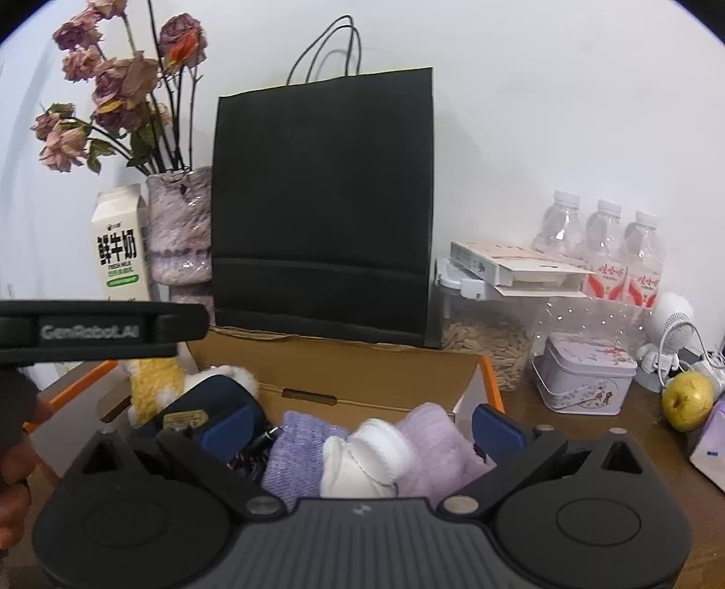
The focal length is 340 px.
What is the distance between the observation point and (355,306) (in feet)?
1.13

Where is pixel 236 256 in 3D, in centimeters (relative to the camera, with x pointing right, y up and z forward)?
(-14.6, 8.0, 36.1)

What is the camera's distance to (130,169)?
1.552ft

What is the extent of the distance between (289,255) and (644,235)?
437 mm

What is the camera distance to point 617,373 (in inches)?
10.86

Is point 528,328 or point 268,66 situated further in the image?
point 268,66

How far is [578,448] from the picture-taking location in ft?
0.24

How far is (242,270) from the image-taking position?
1.193 feet

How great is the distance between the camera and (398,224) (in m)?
0.30

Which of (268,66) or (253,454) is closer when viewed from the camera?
(253,454)

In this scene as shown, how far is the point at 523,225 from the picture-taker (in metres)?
0.37

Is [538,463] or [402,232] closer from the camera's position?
[538,463]

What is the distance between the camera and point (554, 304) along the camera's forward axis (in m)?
0.34

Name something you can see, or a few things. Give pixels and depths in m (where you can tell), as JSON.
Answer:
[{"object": "cardboard box", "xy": [363, 363], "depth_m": 0.304}, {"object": "rolled towels", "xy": [376, 449]}]

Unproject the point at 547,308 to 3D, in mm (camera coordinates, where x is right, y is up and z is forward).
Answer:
(209, 20, 342)

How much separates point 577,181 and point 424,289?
0.26 meters

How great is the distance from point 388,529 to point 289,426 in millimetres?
174

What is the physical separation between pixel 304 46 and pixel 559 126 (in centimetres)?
35.3
